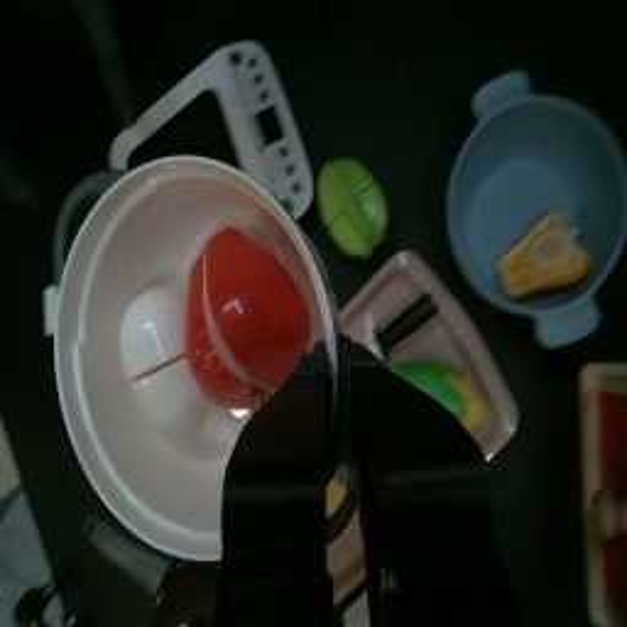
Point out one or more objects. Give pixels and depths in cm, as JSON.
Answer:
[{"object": "blue-grey bowl", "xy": [544, 216], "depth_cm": 30.9}, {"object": "white rack", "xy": [216, 104], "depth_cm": 37.6}]

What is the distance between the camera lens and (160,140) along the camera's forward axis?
15.36 inches

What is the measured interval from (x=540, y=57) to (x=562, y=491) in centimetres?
27.0

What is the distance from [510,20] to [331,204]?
0.199 m

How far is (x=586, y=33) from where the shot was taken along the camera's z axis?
31.8cm

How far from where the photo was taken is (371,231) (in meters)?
0.326

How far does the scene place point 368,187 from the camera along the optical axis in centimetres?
32.7

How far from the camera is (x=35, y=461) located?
413 mm

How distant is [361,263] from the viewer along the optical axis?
1.143 feet

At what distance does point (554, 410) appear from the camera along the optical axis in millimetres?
306

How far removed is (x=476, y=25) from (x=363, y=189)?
0.154 meters

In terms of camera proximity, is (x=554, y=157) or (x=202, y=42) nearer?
(x=554, y=157)

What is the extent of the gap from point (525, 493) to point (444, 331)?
4.54 inches

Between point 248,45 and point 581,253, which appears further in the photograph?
point 248,45

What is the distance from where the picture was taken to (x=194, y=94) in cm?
38.1

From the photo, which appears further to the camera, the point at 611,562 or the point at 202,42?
the point at 202,42

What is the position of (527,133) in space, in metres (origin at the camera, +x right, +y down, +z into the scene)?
(0.167, -0.105, 0.300)

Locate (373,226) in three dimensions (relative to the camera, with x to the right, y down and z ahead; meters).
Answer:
(0.049, -0.054, 0.325)
